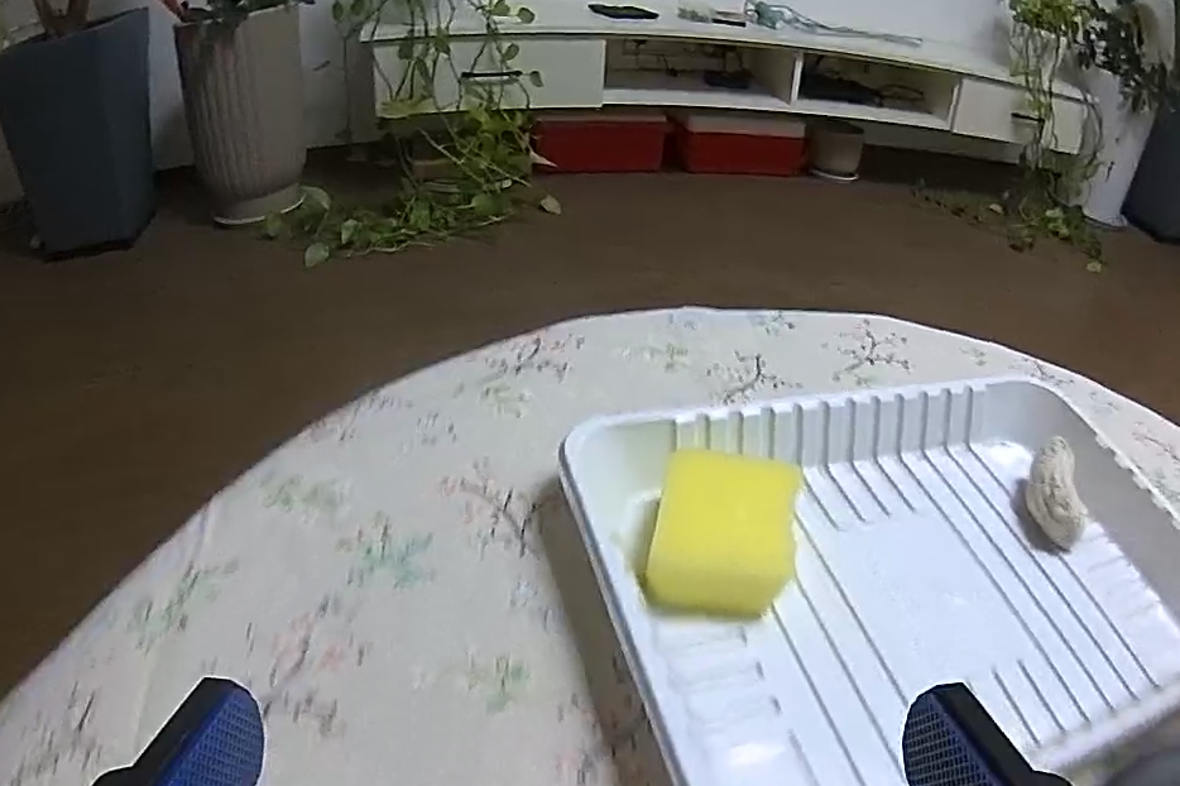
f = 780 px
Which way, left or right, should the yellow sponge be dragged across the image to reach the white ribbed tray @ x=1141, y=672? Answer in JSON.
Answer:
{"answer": "right"}
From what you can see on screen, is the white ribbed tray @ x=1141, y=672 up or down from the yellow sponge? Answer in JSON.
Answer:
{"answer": "down"}
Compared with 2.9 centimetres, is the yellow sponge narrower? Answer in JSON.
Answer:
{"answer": false}
